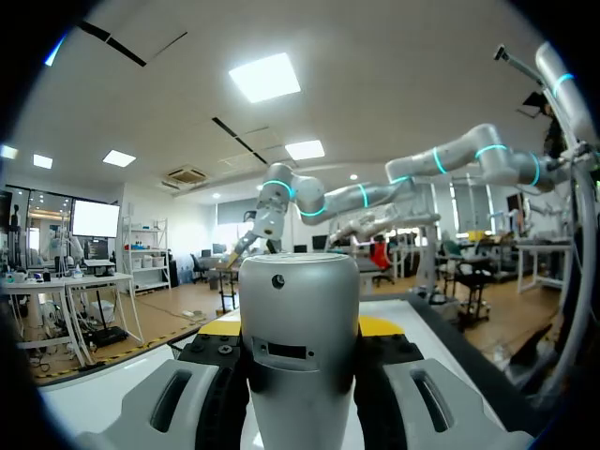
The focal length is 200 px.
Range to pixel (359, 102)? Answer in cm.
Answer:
201.3
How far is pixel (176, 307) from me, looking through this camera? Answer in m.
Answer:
2.675
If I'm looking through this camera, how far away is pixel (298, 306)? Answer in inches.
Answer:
2.6
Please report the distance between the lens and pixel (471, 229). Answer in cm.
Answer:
353.7
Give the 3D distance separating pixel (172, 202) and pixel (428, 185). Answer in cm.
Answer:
680.6
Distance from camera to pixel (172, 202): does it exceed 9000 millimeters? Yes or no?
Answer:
no
